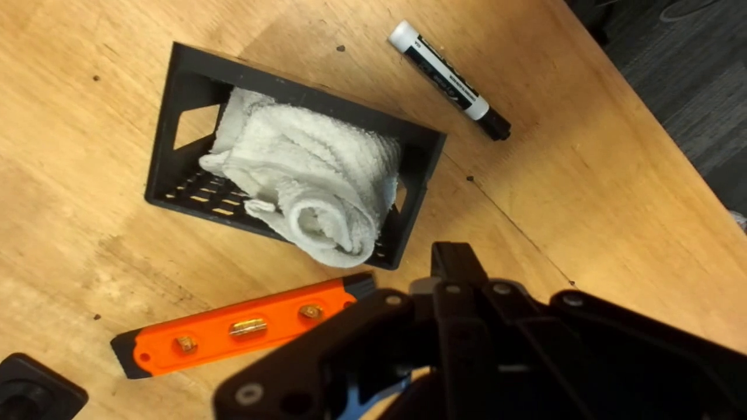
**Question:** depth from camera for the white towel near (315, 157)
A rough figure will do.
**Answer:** 21 centimeters

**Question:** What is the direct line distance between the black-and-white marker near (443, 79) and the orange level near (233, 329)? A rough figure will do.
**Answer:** 27 centimeters

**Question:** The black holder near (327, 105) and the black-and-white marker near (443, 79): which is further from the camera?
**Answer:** the black-and-white marker

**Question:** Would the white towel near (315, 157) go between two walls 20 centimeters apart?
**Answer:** yes

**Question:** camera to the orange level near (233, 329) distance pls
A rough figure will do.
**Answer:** 37 centimeters

